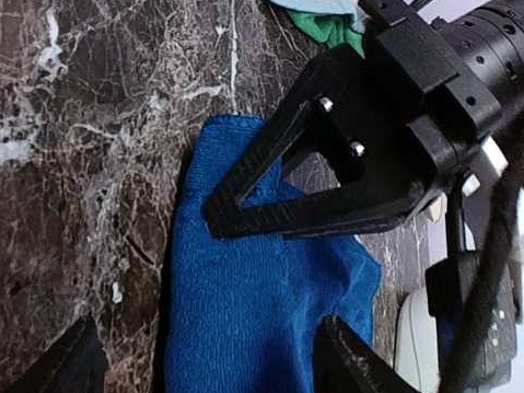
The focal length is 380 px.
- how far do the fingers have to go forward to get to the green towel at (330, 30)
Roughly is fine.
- about 12 inches
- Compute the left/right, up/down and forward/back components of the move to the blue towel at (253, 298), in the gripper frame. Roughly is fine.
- right by 1 inch, down by 1 inch, forward by 1 inch
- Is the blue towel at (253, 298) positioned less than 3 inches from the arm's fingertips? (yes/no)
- yes
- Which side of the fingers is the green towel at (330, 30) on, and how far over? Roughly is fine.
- right by 5 inches
